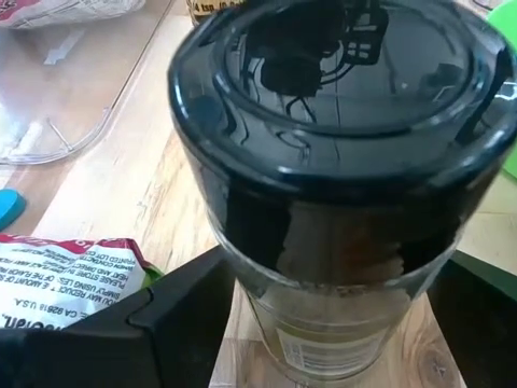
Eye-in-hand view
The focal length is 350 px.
If the black-lidded jar is towed to the right on screen, is it being pulled toward the red ramen packet seen at <33, 281>? no
In standard pixel coordinates, does the black-lidded jar have a smaller x-coordinate than the red ramen packet seen at <33, 281>? no
